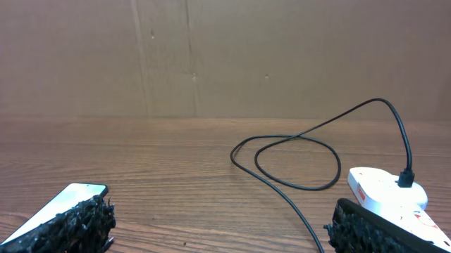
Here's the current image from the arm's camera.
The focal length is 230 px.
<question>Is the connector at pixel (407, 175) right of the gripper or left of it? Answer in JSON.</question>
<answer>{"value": "right"}</answer>
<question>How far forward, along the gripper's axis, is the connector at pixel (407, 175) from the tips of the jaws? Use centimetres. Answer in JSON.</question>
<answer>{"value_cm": 17.1}</answer>
